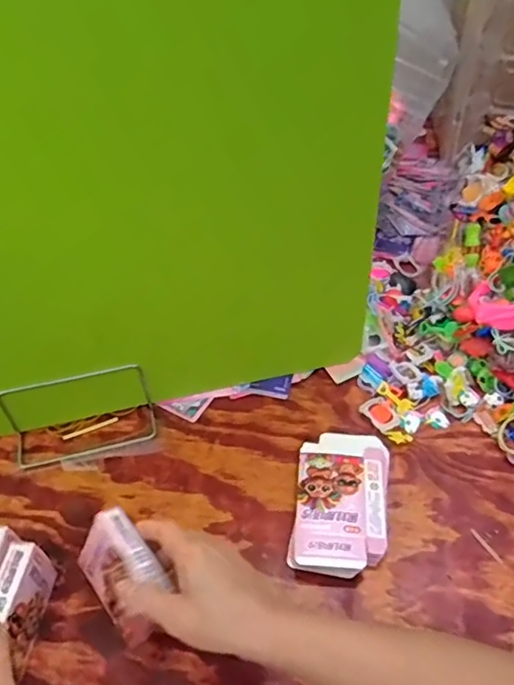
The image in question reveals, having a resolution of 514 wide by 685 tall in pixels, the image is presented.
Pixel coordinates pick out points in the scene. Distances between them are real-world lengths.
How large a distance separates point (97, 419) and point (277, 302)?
0.248 m

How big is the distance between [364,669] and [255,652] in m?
0.072

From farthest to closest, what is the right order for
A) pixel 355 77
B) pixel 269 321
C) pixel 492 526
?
pixel 269 321
pixel 492 526
pixel 355 77

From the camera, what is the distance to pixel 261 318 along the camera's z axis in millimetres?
673

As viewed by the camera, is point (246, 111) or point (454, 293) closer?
point (246, 111)

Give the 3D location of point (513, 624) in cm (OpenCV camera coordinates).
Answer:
(22.0, 24.2, 46.9)

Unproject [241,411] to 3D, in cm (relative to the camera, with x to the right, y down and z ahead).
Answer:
(-1.8, 8.1, 65.5)

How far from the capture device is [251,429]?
631 mm

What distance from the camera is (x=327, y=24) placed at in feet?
1.539

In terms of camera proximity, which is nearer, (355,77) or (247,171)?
(355,77)

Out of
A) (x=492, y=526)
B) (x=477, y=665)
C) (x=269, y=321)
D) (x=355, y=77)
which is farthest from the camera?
(x=269, y=321)

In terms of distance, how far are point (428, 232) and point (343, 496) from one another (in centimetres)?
51.3

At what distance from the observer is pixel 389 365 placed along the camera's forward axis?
26.39 inches

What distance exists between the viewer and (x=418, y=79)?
29.20 inches

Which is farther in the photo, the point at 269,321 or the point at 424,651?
the point at 269,321

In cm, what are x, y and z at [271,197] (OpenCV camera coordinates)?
(1.6, -15.2, 59.8)

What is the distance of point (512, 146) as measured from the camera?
28.94 inches

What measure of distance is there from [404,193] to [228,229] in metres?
0.477

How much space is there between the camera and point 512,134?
0.732m

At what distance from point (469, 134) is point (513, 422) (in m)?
0.401

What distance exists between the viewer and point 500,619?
47.2cm

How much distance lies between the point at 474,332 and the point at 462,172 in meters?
0.234

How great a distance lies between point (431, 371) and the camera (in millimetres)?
676
